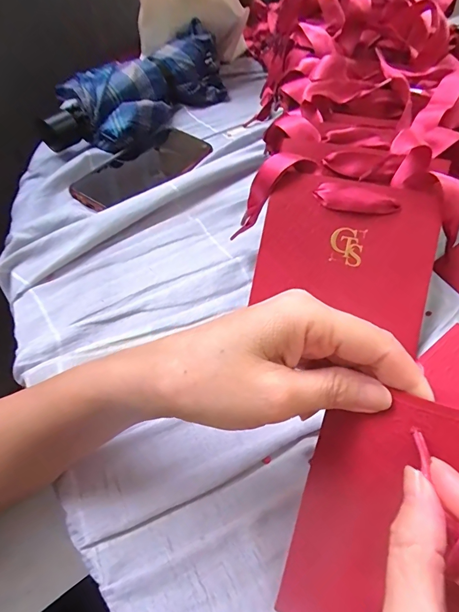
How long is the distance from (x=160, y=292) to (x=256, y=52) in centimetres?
50.1

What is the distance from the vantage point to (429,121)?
30.6cm

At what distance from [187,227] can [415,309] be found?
0.735 feet

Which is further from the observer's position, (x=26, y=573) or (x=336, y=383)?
(x=26, y=573)

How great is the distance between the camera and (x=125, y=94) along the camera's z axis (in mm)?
422

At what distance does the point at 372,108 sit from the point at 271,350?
305mm

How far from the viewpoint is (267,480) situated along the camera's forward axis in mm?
244

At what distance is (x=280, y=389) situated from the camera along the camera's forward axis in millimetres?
145

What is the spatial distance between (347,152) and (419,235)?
0.089 meters

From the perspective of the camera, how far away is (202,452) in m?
0.253

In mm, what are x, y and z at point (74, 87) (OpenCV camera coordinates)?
(-169, -239, 404)

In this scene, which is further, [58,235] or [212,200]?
[212,200]

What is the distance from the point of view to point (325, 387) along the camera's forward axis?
6.18 inches

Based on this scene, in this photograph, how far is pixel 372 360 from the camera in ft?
0.517

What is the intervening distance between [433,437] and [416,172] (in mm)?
224

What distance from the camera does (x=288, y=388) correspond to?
14.7 centimetres

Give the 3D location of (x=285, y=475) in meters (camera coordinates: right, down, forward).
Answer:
(0.037, 0.113, 0.245)

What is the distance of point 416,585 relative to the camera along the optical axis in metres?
0.129

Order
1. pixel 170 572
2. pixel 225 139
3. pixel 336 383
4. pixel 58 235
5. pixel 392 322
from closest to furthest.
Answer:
pixel 336 383
pixel 170 572
pixel 392 322
pixel 58 235
pixel 225 139

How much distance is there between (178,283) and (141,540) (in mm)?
198

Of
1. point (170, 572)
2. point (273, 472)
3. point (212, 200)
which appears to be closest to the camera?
point (170, 572)

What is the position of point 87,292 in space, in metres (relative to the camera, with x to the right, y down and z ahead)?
(-0.125, -0.012, 0.325)
